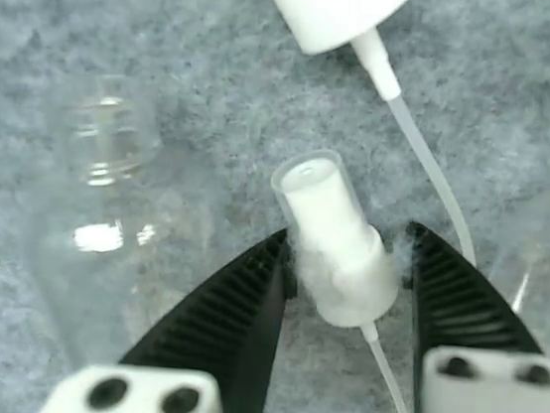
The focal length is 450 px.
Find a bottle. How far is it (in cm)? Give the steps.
Location: (121, 243)
Endpoints: (29, 226), (215, 213)
Span in the image = sqrt((215 - 29)^2 + (226 - 213)^2) = 186 px
Actual span: about 5.5 cm
Distance = focal length * actual span / span in the image = 450 * 5.5 / 186 = 13.3 cm
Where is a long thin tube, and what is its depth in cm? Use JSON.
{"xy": [399, 109], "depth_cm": 10.4}
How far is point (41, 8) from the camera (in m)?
0.096
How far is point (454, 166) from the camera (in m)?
0.112
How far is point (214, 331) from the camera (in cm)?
9.3
